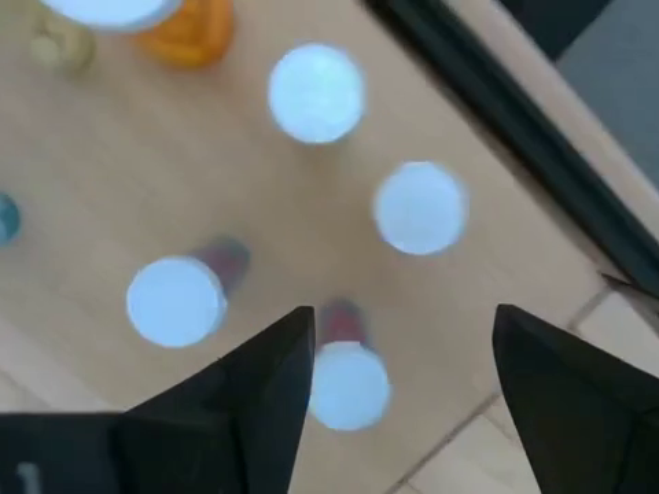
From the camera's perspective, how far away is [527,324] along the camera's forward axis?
88 mm

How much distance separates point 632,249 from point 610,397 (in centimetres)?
19.4

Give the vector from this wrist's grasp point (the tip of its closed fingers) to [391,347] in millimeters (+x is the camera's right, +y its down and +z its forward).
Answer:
(10, 27, 91)

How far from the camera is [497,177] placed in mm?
186

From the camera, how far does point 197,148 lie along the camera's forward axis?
185 millimetres

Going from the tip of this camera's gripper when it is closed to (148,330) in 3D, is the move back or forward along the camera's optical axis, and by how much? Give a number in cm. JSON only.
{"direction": "forward", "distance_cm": 2.5}

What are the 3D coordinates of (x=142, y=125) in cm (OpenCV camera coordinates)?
(-7.5, -4.9, 18.4)

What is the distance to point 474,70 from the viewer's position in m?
0.200

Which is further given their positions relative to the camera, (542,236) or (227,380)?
(542,236)

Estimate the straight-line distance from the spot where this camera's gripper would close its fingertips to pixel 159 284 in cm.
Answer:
7.2

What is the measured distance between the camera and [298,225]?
190 millimetres

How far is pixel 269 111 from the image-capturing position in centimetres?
18.3

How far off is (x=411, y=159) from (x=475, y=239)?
0.045m

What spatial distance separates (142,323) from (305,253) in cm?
7.6

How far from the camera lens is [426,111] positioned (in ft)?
0.596

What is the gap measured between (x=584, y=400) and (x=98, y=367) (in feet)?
0.642

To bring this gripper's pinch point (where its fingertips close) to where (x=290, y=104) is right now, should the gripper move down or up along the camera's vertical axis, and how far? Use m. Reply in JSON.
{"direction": "up", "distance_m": 0.057}

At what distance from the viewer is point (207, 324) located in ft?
0.435

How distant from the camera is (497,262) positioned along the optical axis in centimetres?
19.2

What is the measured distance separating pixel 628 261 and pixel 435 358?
0.115 m

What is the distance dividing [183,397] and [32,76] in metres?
0.175

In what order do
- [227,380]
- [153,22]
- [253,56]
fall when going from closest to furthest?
1. [227,380]
2. [153,22]
3. [253,56]

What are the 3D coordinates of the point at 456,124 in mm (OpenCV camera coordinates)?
(53, -51, 182)

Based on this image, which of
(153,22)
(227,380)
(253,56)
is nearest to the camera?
(227,380)

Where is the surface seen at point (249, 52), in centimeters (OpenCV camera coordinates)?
(-3.2, -7.7, 17.9)

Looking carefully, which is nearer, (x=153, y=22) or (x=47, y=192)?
(x=153, y=22)
